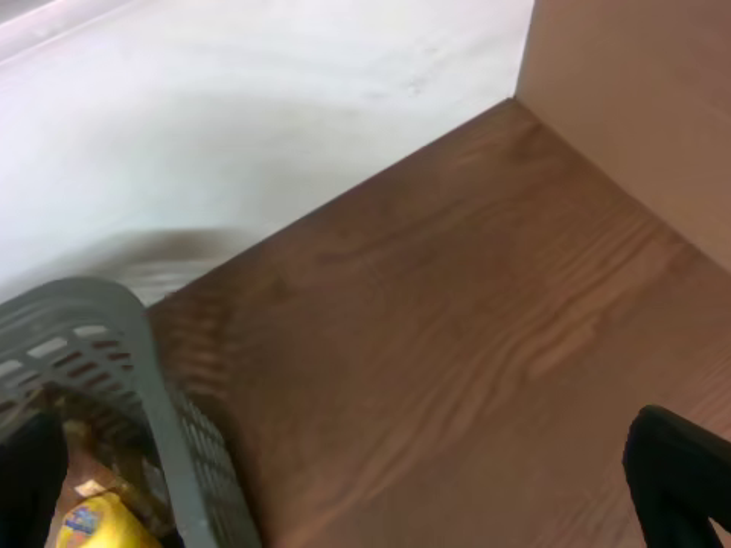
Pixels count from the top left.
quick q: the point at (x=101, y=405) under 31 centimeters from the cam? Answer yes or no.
No
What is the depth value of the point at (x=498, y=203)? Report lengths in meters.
I'd estimate 0.675 meters.
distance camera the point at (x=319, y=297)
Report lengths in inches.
25.1 inches, roughly.
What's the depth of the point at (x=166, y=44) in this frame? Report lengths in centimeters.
Roughly 42.5 centimeters from the viewpoint.
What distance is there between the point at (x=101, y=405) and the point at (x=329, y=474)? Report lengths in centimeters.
About 24.2 centimeters.
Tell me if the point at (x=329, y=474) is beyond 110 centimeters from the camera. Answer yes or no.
No
